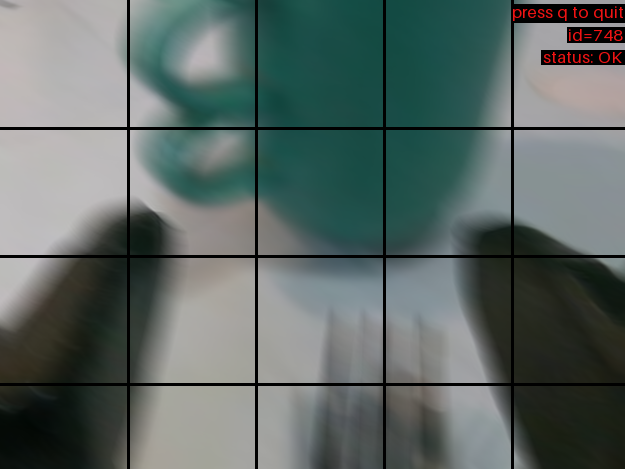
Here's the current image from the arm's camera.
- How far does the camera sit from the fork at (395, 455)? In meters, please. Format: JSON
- {"answer_m": 0.125}
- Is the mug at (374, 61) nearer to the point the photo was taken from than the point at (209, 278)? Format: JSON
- {"answer": true}
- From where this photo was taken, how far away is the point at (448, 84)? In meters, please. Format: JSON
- {"answer_m": 0.134}
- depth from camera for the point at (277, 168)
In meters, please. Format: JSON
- {"answer_m": 0.149}
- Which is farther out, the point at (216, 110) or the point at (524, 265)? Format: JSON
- {"answer": "point at (216, 110)"}
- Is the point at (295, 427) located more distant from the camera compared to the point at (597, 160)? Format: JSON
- {"answer": false}
